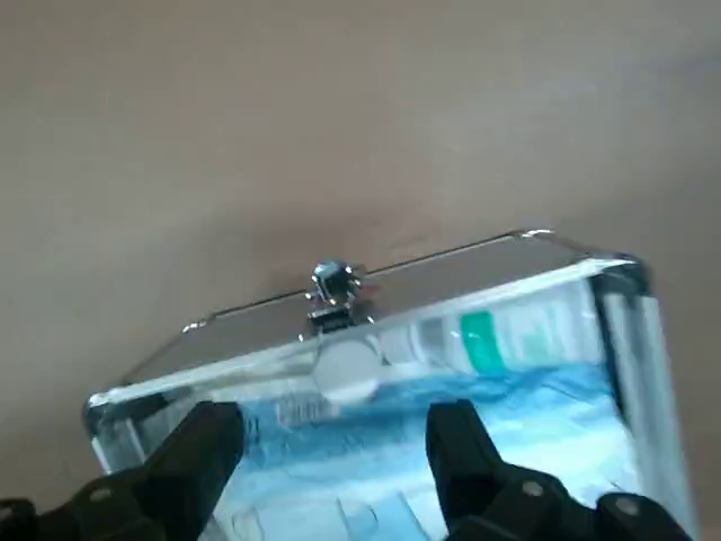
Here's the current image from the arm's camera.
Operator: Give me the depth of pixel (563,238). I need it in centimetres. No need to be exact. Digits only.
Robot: 28
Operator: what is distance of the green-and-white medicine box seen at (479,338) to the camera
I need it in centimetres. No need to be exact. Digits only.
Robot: 19
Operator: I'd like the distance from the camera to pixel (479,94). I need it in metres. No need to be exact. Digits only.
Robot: 0.27
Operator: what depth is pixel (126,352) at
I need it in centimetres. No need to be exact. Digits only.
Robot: 32
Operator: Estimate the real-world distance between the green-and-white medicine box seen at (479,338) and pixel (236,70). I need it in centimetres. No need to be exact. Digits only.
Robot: 22
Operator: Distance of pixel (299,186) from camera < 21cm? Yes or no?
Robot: No.
